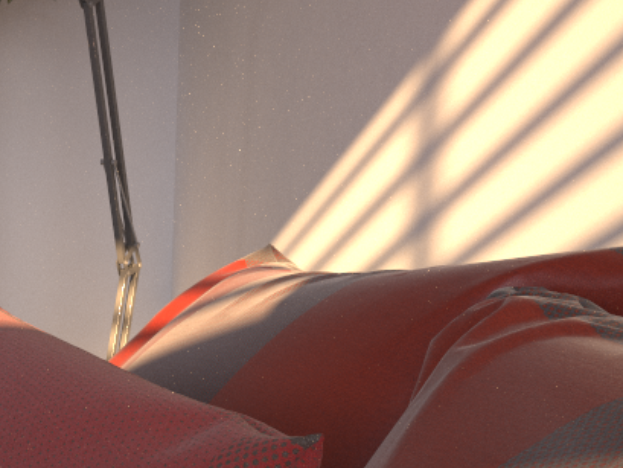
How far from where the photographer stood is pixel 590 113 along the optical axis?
108 cm

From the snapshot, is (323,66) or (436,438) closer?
(436,438)

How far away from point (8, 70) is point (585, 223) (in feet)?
6.26

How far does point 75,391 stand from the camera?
745 mm

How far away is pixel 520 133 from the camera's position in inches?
47.4

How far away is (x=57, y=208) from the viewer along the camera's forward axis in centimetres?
281

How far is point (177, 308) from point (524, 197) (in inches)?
13.5

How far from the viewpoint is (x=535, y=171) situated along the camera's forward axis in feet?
3.85

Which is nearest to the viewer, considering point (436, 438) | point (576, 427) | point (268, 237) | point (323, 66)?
point (576, 427)

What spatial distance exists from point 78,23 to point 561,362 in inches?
92.1

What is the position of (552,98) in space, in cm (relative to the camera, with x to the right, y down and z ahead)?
(19, -11, 115)

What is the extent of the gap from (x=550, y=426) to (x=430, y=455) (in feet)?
0.20

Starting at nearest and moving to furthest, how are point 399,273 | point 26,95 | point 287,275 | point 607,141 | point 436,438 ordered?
1. point 436,438
2. point 399,273
3. point 607,141
4. point 287,275
5. point 26,95

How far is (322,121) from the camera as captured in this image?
5.90ft

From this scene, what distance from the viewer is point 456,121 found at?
1346 millimetres

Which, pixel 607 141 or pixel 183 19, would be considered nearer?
pixel 607 141

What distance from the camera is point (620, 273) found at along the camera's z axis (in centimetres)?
76

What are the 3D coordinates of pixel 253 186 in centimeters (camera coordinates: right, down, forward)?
(-9, -7, 216)

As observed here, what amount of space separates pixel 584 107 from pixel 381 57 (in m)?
0.51

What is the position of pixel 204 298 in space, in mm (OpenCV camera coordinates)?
(-95, 57, 1204)

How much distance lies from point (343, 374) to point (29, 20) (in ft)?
6.93

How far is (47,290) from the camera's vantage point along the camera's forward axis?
9.23ft
